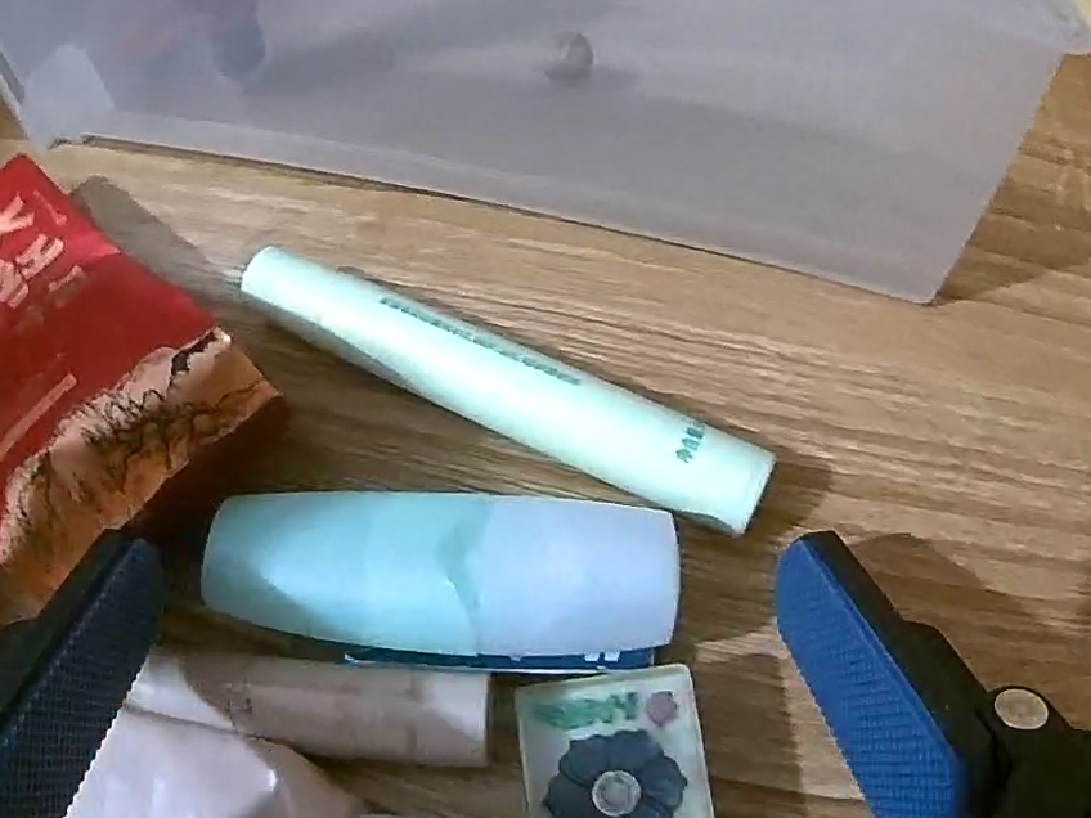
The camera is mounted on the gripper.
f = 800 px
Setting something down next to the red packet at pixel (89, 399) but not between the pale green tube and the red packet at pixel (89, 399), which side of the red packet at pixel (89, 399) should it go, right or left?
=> left
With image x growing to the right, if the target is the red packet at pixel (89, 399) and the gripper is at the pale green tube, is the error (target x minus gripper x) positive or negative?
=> negative
